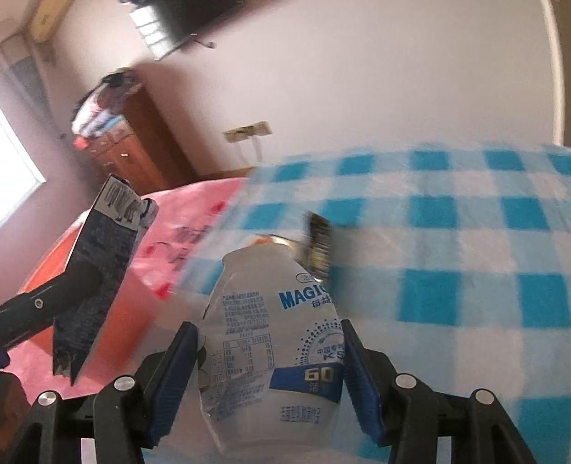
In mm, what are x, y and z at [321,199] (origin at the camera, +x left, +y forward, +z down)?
(-49, 383, -45)

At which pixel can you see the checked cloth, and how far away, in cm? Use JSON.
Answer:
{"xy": [496, 273], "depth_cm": 20.3}

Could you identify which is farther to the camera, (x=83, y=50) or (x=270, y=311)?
(x=83, y=50)

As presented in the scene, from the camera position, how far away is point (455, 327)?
7.41 inches

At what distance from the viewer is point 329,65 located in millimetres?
1224

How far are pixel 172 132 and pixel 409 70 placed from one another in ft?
5.585

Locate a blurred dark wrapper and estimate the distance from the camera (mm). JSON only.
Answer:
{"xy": [317, 246], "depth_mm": 297}

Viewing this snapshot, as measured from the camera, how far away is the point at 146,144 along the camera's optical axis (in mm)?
1806

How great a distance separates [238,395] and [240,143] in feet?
6.188

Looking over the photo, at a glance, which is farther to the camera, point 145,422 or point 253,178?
point 253,178

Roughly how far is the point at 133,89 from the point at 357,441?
2170mm

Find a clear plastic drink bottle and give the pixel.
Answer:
[272,352]

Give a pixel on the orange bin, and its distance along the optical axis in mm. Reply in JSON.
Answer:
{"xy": [129, 319], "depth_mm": 315}

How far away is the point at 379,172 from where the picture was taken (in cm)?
38.1

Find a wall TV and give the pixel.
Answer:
(193, 2)

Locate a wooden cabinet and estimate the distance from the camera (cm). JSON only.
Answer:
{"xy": [124, 144], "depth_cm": 182.0}

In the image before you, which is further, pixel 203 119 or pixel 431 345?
pixel 203 119

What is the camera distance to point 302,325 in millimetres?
103

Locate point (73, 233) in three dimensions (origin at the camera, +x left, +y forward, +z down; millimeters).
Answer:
(353, 377, -6)

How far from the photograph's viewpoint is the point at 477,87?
0.957 m

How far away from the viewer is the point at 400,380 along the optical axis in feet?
0.241

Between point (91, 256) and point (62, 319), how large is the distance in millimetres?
43

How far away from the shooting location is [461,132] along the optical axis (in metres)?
1.156
